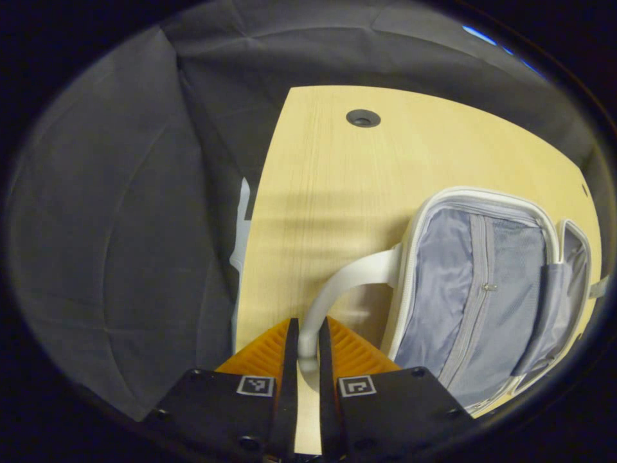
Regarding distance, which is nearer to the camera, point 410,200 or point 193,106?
point 410,200

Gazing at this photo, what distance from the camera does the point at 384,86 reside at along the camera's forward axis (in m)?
0.47

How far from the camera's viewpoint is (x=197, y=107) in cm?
61.1

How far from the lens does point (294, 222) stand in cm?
28.3

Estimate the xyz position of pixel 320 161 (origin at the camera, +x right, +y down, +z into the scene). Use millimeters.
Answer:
(19, -128, 315)

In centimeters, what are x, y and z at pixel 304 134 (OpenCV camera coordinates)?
(-0.6, -20.1, 33.9)

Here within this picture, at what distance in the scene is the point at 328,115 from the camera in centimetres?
34.8

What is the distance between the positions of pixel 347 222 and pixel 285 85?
64.4cm

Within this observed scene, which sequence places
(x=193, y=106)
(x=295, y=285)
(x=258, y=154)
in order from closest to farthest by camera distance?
(x=295, y=285)
(x=193, y=106)
(x=258, y=154)

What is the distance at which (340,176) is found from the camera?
302 mm

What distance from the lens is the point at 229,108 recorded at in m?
0.65

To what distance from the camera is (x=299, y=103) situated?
371 mm

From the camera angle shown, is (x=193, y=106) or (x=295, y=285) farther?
(x=193, y=106)

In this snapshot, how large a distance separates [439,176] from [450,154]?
7.6 centimetres

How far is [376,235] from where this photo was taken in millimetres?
265

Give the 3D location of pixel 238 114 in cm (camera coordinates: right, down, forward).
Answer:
(-28.8, -55.1, 69.0)

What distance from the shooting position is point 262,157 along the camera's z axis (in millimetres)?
952

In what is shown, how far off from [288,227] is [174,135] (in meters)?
0.67

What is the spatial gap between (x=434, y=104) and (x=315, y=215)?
451 mm

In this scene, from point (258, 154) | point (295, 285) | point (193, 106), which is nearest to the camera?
point (295, 285)

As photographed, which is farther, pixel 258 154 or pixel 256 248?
pixel 258 154

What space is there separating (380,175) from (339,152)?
0.08 m

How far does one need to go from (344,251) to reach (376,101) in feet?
1.25
